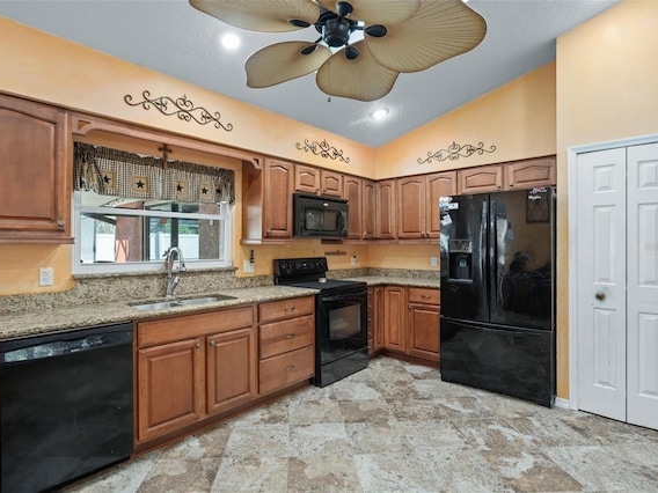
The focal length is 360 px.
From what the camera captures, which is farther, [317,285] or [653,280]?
[317,285]

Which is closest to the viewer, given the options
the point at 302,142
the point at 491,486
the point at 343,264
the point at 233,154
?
the point at 491,486

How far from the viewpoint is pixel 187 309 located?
7.78ft

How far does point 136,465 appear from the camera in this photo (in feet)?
7.01

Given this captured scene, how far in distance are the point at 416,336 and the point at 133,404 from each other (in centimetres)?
278

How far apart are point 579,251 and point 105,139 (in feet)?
12.2

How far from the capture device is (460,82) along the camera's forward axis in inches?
139

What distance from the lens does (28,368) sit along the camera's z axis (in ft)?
5.73

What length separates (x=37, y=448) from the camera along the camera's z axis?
5.82 ft

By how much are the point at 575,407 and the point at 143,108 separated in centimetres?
401

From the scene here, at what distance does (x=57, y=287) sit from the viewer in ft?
7.67

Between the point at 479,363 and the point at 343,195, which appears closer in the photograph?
the point at 479,363

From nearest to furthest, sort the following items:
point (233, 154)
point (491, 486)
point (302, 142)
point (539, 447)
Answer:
point (491, 486), point (539, 447), point (233, 154), point (302, 142)

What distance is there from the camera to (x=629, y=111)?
274 cm

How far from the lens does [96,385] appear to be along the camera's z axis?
6.48ft

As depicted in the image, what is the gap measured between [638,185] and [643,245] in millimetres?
435

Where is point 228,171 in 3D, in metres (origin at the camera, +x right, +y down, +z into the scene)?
(-0.94, -0.70, 3.38)

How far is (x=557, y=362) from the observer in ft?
10.0

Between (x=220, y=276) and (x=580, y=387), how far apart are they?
10.2 ft

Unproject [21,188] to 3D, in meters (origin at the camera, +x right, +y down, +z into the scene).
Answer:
(-1.73, -0.33, 1.98)

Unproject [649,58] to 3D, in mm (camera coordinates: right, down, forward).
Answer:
(2269, -1337, 2676)

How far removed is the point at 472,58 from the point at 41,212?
340 centimetres
